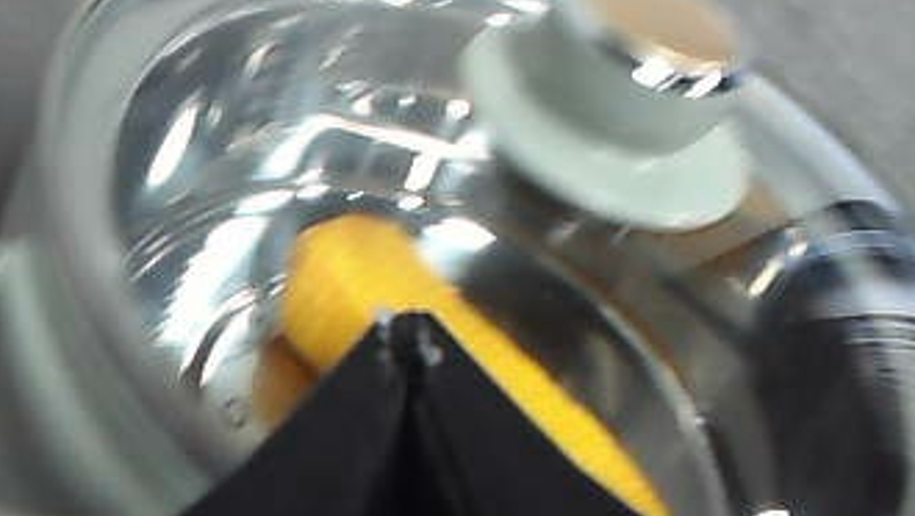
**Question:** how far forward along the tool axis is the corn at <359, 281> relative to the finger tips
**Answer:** 7.3 inches

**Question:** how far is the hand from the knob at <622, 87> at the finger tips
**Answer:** 5.4 inches

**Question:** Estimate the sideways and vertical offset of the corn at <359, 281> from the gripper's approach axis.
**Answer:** left by 0.5 inches and down by 3.6 inches

